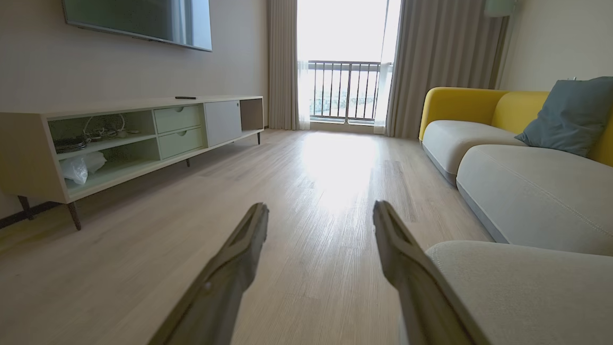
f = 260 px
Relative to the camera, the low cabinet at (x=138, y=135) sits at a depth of 4.8 ft.
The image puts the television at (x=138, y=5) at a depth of 5.3 ft.
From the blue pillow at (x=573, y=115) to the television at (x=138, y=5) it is 8.3 ft.
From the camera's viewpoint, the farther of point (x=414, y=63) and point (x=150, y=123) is point (x=414, y=63).
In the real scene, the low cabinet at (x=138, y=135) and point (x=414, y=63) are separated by 10.7 ft, point to point.
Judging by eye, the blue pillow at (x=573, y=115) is 4.0 ft from the camera.
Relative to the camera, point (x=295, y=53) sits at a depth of 11.8 ft.
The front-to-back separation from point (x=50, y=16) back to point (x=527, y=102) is 2.2 ft.
